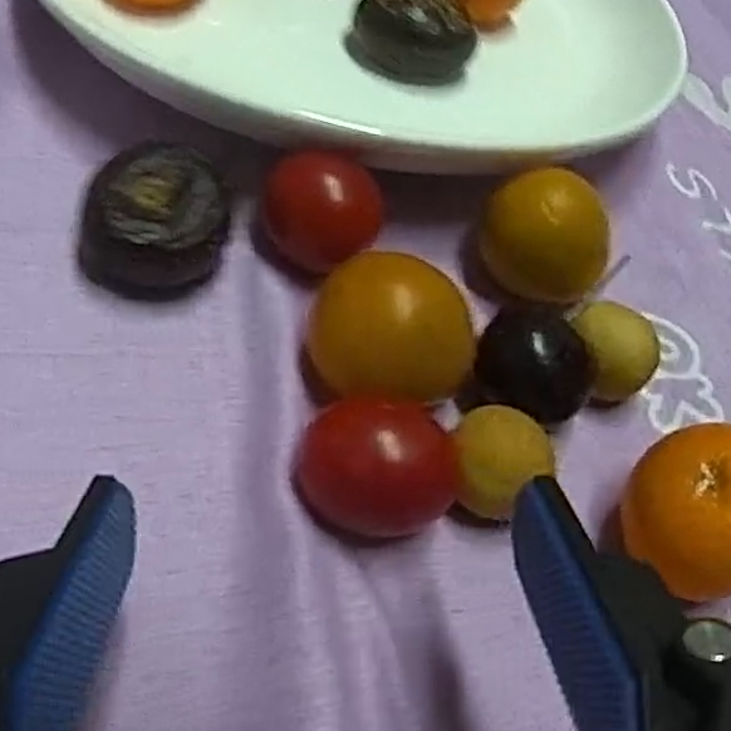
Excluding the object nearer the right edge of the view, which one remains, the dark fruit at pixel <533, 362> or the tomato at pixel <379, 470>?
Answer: the tomato
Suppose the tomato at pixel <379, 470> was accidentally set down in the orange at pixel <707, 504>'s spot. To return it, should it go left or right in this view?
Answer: left
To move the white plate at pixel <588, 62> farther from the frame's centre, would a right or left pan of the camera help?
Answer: left
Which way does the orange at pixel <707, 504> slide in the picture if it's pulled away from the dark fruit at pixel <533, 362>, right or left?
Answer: right
